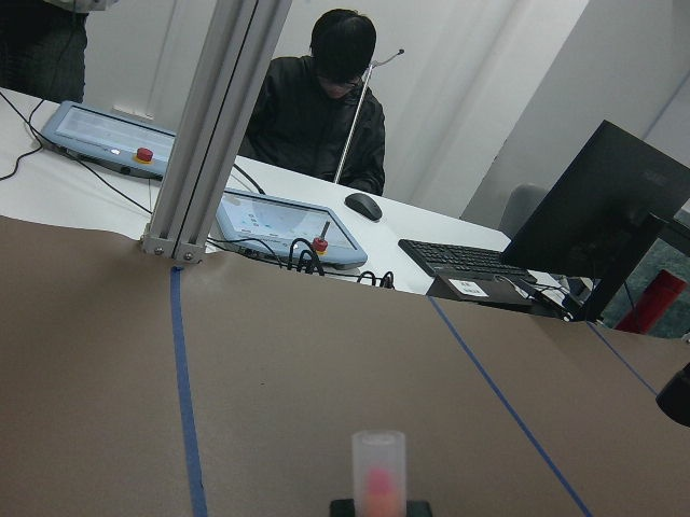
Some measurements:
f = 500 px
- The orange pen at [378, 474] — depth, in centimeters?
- 14.9 cm
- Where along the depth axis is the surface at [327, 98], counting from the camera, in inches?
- 64.3 in
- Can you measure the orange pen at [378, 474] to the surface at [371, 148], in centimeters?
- 167.2 cm
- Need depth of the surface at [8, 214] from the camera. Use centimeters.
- 70.2 cm
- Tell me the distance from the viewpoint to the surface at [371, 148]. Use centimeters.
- 175.5 cm
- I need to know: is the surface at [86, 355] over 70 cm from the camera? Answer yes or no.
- no
